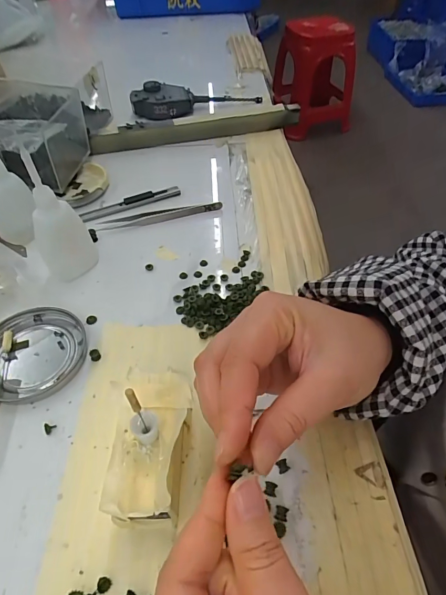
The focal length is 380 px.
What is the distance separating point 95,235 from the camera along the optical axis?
1.227 feet

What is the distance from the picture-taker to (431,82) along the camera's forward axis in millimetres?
2327

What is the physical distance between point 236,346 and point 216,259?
18.8 cm

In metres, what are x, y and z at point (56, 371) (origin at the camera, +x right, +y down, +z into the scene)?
(-0.122, 0.054, 0.277)

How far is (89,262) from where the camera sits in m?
0.34

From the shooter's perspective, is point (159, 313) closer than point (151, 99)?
Yes

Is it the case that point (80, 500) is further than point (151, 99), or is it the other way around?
point (151, 99)

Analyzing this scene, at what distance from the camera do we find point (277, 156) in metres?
0.45

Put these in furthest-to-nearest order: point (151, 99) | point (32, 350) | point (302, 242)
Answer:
point (151, 99), point (302, 242), point (32, 350)

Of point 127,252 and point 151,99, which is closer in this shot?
point 127,252

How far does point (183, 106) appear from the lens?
21.00 inches

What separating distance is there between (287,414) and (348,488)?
93 mm

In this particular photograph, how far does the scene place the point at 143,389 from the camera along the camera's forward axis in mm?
230

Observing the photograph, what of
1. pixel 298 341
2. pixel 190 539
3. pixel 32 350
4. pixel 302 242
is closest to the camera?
pixel 190 539

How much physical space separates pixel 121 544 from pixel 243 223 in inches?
11.26

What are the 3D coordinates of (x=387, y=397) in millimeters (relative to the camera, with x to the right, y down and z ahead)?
(96, 58, 216)

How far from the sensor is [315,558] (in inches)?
7.89

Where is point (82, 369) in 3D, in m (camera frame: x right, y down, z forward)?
(-0.103, 0.052, 0.277)

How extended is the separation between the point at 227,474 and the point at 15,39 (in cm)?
95.2

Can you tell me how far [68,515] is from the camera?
21.6 centimetres

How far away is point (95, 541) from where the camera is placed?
0.683 ft

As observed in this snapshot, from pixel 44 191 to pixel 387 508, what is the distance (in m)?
0.32

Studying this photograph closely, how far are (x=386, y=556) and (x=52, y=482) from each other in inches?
7.66
